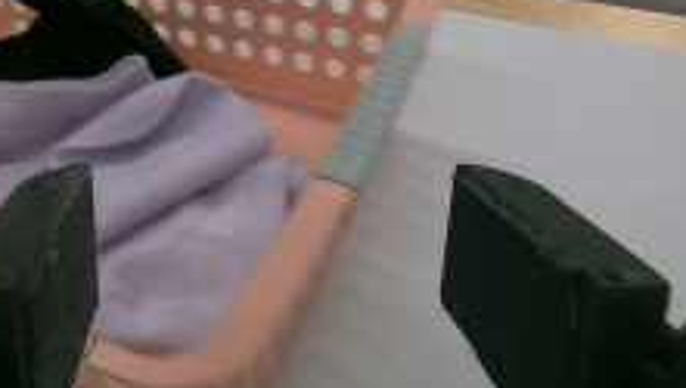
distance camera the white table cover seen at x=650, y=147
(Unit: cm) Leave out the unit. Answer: 32.1
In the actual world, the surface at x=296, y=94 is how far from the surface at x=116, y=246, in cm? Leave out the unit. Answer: 12.6
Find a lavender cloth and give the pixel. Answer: x=153, y=181
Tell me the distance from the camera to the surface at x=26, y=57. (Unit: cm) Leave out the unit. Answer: 28.0
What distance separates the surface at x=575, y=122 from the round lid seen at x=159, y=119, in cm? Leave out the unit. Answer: can't see any round lid
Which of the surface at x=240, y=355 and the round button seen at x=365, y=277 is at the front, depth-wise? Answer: round button not found
